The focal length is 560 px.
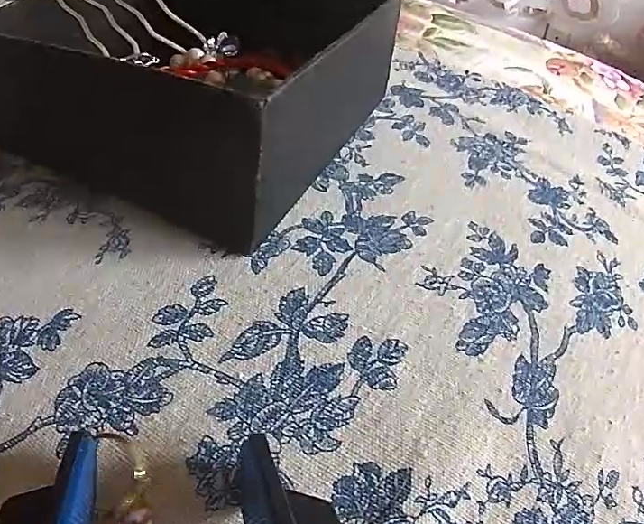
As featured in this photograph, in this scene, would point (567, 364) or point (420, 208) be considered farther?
point (420, 208)

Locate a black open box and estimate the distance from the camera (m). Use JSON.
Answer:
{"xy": [170, 128], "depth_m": 0.152}

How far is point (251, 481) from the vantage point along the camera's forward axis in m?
0.102

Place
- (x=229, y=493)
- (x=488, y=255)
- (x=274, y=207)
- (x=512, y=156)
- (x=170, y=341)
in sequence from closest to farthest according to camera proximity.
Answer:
(x=229, y=493) < (x=170, y=341) < (x=274, y=207) < (x=488, y=255) < (x=512, y=156)

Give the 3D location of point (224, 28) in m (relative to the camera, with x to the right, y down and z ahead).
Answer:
(-0.042, -0.115, 0.253)

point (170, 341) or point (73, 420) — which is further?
point (170, 341)

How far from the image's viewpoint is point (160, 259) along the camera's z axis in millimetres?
169

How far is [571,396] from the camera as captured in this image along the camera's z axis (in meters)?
0.159

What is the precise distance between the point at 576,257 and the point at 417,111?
10.3cm

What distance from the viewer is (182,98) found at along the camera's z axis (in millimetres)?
143

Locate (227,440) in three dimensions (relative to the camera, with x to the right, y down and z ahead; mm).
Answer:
(-22, 44, 131)

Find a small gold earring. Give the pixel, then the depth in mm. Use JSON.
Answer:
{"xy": [134, 499], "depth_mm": 115}

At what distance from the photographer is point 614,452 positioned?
147 millimetres

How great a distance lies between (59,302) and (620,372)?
7.26 inches

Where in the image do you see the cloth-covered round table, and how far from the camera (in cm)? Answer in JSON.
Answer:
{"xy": [531, 337], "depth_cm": 17.2}

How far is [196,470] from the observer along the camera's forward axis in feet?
0.406

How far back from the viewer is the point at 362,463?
13.3 cm

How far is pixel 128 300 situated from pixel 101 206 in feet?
0.149

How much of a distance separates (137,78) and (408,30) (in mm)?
1074

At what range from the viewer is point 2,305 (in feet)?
0.478
